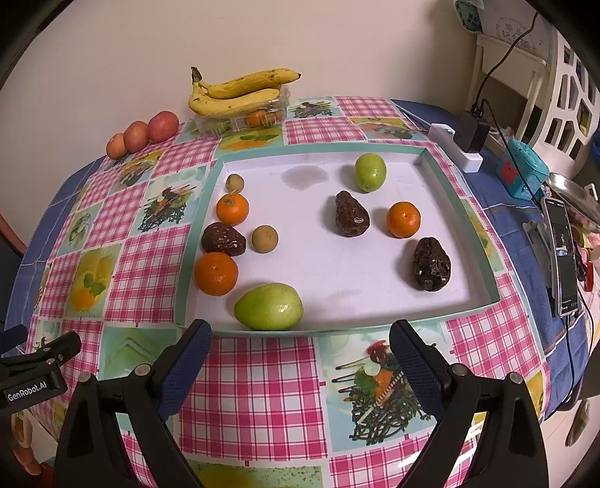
Question: Compare the depth of the tray @ [462, 219] and the surface at [372, 370]; which is closer to the camera?
Answer: Checking the tray @ [462, 219] against the surface at [372, 370], the one with less depth is the surface at [372, 370].

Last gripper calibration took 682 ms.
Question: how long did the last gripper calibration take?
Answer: 682 ms

Question: Give me the range from the camera to the surface at [335, 206].
Answer: In camera coordinates, the surface at [335, 206] has a depth of 24.8 centimeters.

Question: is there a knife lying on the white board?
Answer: No, there's no knife on the board.

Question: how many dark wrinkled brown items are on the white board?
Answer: There are three dark wrinkled items on the board.

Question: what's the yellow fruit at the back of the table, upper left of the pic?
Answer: Those are bananas.

